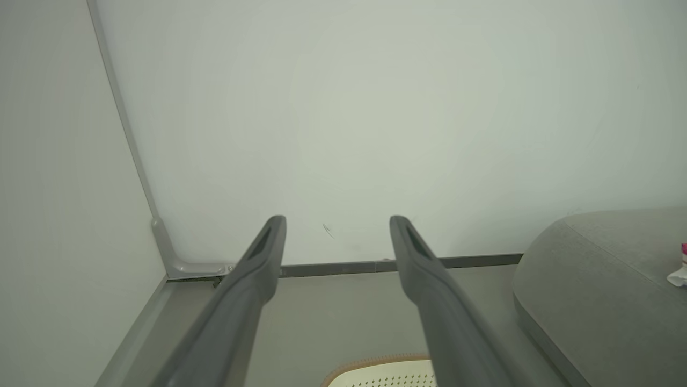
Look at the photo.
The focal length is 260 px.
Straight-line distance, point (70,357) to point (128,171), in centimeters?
41.2 centimeters
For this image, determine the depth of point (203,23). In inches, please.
23.0 inches
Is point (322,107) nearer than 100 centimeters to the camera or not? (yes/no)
Yes
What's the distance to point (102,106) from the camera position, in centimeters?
57.2 centimeters
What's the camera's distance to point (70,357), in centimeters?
45.1 centimeters
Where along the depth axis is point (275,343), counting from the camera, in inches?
26.6 inches
